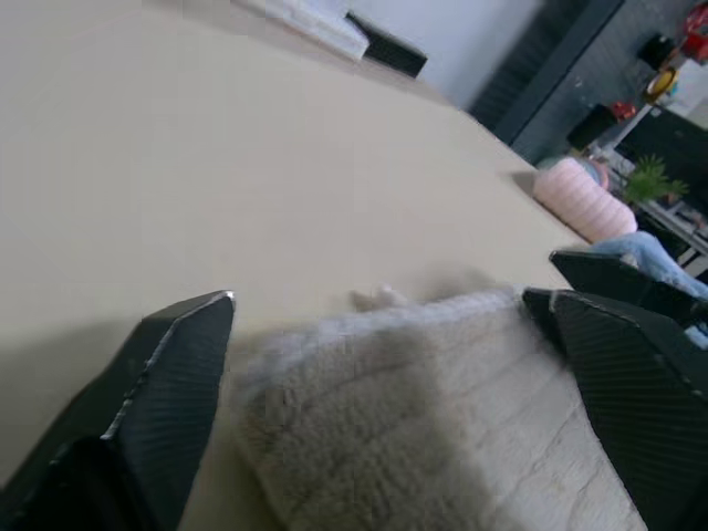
From the camera's viewpoint, the closer of the surface at (x=512, y=486) and the surface at (x=613, y=351) is the surface at (x=613, y=351).
The surface at (x=87, y=330) lies at roughly 4 inches from the camera.
In the real scene, the surface at (x=613, y=351) and the surface at (x=595, y=233) are separated by 19 inches, point to point.
Comparing the surface at (x=353, y=478) and the surface at (x=438, y=424), the smaller distance from the camera belongs to the surface at (x=353, y=478).
